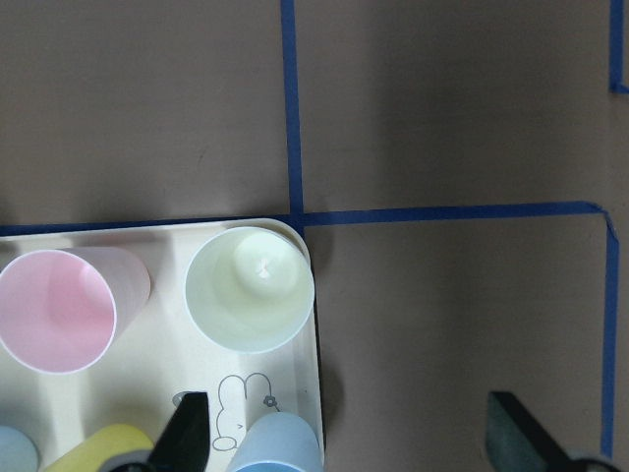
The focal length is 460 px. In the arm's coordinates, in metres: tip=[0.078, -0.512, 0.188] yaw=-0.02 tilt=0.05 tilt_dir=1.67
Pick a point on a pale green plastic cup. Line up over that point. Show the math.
Pale green plastic cup: pixel (251, 289)
Spot straight below the gripper: (336, 294)
Gap right in the picture ≈ -0.066 m
Gap up in the picture ≈ 0.006 m
Picture right, in the arm's axes = (cos(yaw), sin(yaw)) = (cos(-0.02), sin(-0.02)) = (1.000, -0.020)
Picture up, in the arm's axes = (-sin(yaw), cos(yaw)) = (0.020, 1.000)
Move = gap right × picture right + gap up × picture up = -0.066 × (1.000, -0.020) + 0.006 × (0.020, 1.000) = (-0.066, 0.007) m
New position = tip + move = (0.078, -0.512) + (-0.066, 0.007) = (0.012, -0.505) m
Length of the move = √((-0.066)² + 0.007²) = 0.066 m
Lined up before moving (within 0.02 m)? 0.066 ≥ 0.02, so no
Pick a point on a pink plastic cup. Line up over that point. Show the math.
Pink plastic cup: pixel (60, 311)
Spot straight below the gripper: (336, 294)
Gap right in the picture ≈ -0.195 m
Gap up in the picture ≈ -0.001 m
Picture right, in the arm's axes = (cos(yaw), sin(yaw)) = (cos(-0.02), sin(-0.02)) = (1.000, -0.020)
Picture up, in the arm's axes = (-sin(yaw), cos(yaw)) = (0.020, 1.000)
Move = gap right × picture right + gap up × picture up = -0.195 × (1.000, -0.020) + (-0.001) × (0.020, 1.000) = (-0.195, 0.003) m
New position = tip + move = (0.078, -0.512) + (-0.195, 0.003) = (-0.117, -0.509) m
Length of the move = √((-0.195)² + 0.003²) = 0.195 m
Lined up before moving (within 0.02 m)? 0.195 ≥ 0.02, so no
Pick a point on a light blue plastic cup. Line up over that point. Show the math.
Light blue plastic cup: pixel (280, 443)
Spot straight below the gripper: (336, 294)
Gap right in the picture ≈ -0.040 m
Gap up in the picture ≈ -0.091 m
Picture right, in the arm's axes = (cos(yaw), sin(yaw)) = (cos(-0.02), sin(-0.02)) = (1.000, -0.020)
Picture up, in the arm's axes = (-sin(yaw), cos(yaw)) = (0.020, 1.000)
Move = gap right × picture right + gap up × picture up = -0.040 × (1.000, -0.020) + (-0.091) × (0.020, 1.000) = (-0.042, -0.090) m
New position = tip + move = (0.078, -0.512) + (-0.042, -0.090) = (0.036, -0.602) m
Length of the move = √((-0.042)² + (-0.090)²) = 0.099 m
Lined up before moving (within 0.02 m)? 0.099 ≥ 0.02, so no
